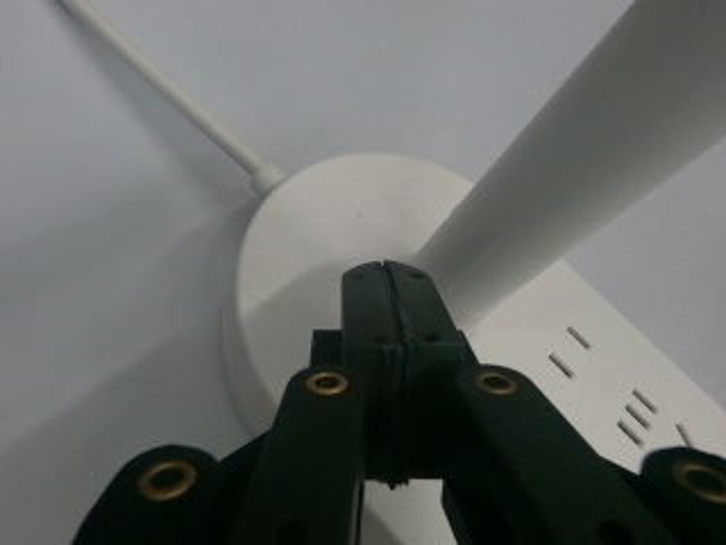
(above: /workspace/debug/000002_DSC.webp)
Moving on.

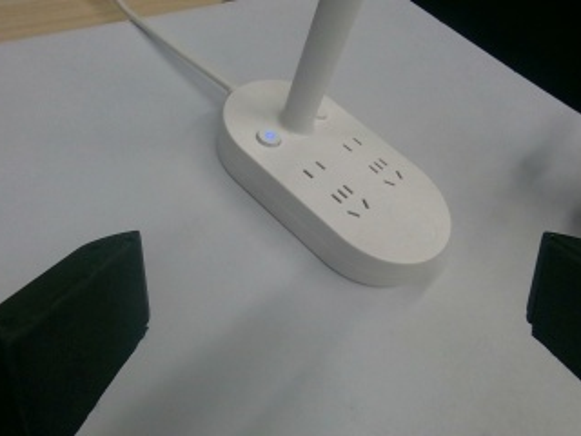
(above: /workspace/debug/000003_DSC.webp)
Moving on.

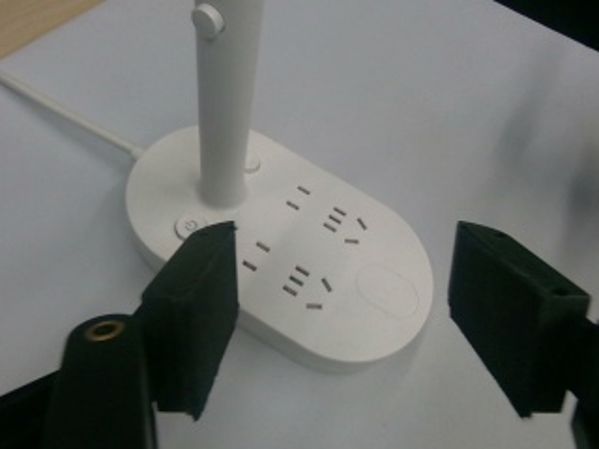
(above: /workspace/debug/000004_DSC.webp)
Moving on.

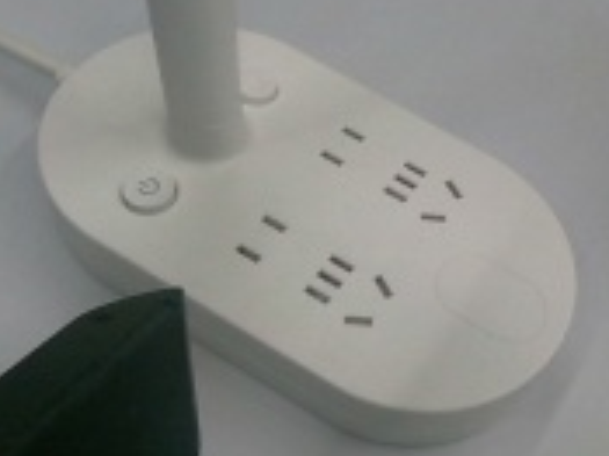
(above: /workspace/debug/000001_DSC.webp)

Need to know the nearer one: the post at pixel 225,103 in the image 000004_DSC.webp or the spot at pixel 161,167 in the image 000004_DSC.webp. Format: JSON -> {"value": "post at pixel 225,103 in the image 000004_DSC.webp"}
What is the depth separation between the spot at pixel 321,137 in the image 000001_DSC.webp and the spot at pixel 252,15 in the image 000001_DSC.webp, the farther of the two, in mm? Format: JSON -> {"value_mm": 74}
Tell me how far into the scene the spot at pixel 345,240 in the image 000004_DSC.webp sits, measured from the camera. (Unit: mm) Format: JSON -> {"value_mm": 225}
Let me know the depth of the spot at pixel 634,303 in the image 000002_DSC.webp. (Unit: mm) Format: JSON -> {"value_mm": 212}
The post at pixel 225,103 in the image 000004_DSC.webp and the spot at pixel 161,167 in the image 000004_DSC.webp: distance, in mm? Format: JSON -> {"value_mm": 84}
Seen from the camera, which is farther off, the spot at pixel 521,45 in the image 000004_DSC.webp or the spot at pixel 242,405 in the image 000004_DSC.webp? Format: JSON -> {"value": "spot at pixel 521,45 in the image 000004_DSC.webp"}
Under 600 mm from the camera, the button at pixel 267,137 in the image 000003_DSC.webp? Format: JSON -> {"value": true}
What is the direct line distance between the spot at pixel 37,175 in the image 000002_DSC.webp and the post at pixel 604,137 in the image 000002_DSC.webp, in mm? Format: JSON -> {"value_mm": 143}
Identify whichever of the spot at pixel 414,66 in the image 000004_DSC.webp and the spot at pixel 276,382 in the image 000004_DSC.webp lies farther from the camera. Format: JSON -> {"value": "spot at pixel 414,66 in the image 000004_DSC.webp"}
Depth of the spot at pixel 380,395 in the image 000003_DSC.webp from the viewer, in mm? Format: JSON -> {"value_mm": 210}
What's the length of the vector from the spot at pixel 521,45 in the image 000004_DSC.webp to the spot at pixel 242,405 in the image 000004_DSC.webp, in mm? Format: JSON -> {"value_mm": 423}
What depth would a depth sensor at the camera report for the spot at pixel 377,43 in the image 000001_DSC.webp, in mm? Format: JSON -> {"value_mm": 323}
